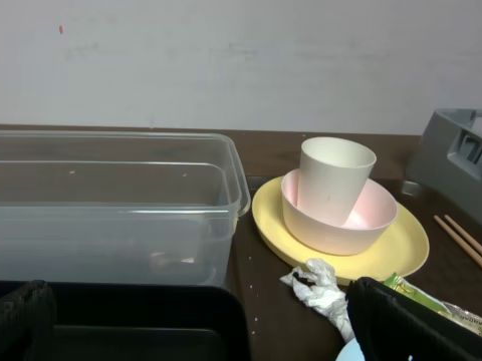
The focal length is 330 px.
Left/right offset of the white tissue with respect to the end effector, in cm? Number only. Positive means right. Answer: +10.1
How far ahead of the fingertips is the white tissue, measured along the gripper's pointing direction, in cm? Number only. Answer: 12.9
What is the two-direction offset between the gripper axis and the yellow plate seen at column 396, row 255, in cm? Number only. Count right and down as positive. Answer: +20.0, +13.9
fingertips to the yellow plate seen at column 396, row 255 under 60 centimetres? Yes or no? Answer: Yes
